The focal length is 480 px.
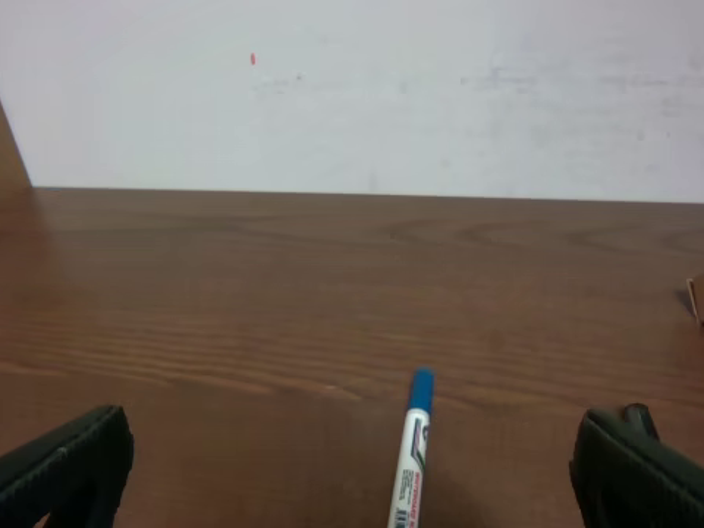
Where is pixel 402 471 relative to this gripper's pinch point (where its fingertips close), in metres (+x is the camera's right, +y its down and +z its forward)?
(0.030, 0.080, 0.166)

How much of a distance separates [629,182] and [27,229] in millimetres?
754

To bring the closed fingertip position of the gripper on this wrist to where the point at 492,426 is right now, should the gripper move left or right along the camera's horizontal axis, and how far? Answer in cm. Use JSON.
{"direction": "right", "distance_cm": 9.2}

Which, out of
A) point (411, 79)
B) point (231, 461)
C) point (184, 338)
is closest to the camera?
point (231, 461)

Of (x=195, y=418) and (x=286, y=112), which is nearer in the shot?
(x=195, y=418)

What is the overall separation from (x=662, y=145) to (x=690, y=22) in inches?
5.14

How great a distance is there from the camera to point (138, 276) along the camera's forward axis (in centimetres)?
48.4

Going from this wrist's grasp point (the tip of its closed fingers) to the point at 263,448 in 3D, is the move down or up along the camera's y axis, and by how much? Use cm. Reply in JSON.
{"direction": "down", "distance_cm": 8.1}

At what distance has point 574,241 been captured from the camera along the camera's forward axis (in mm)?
514

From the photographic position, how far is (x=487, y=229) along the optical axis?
542 millimetres

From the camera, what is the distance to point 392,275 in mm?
469

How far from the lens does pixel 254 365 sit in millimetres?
362

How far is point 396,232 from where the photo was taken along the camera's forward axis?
0.547 m

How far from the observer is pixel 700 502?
0.203 ft

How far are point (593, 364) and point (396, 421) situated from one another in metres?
0.157

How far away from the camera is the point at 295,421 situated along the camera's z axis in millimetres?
313

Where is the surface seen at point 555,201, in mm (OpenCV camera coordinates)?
(256, -79, 602)

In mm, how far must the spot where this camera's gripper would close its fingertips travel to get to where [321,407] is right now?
238

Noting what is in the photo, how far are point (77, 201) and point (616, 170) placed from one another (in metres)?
0.715

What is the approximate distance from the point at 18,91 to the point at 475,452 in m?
0.729

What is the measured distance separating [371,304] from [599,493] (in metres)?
0.345

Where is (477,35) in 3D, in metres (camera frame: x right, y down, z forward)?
(0.139, -0.253, 0.527)

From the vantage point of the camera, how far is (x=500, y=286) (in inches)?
17.49

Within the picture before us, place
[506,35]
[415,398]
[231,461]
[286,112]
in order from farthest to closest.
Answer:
[286,112], [506,35], [415,398], [231,461]

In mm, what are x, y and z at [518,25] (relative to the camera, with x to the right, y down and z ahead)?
(180, -258, 515)

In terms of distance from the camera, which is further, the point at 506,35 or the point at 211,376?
the point at 506,35
